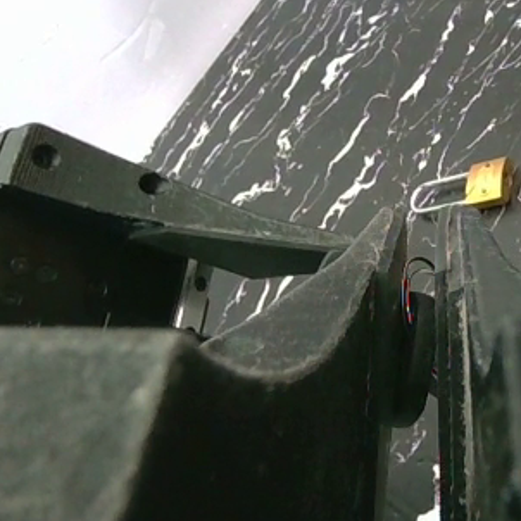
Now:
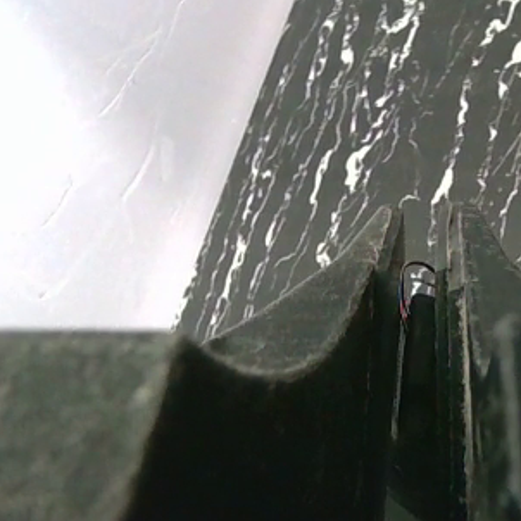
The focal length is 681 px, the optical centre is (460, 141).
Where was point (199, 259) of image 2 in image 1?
[157, 140]
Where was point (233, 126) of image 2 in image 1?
[223, 30]
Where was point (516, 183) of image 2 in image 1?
[482, 88]
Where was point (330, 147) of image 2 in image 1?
[314, 53]
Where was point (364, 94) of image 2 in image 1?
[359, 12]
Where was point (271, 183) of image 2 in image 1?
[248, 79]
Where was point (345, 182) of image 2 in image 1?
[322, 81]
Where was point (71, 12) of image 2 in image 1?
out of view
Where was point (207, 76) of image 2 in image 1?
out of view
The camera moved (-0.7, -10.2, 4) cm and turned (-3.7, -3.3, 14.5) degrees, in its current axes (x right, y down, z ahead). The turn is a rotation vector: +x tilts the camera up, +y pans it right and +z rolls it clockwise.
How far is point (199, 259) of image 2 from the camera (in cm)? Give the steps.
Match in image 1: (157, 140)
Lens distortion: small
Without the rotation = (157, 140) rotated by (3.7, 3.3, -14.5) degrees = (206, 166)
Disparity in y = 166 - 259 = -93 px
Pixels from centre = 166 - 141 = 25 px
Depth = (focal length × move down - pixels from centre × move ahead) / disparity = (681 × (-10.2) - 25 × 4) / (-93) = (-6946.2 - 100) / (-93) = -7046.2 / (-93) = 75.8 cm
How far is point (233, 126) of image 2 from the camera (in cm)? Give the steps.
Match in image 1: (223, 30)
Lens distortion: small
Without the rotation = (223, 30) rotated by (3.7, 3.3, -14.5) degrees = (238, 45)
Disparity in y = 45 - 126 = -81 px
Pixels from centre = 45 - 141 = -96 px
Depth = (focal length × move down - pixels from centre × move ahead) / disparity = (681 × (-10.2) - (-96) × 4) / (-81) = (-6946.2 - (-384)) / (-81) = -6562.2 / (-81) = 81.0 cm
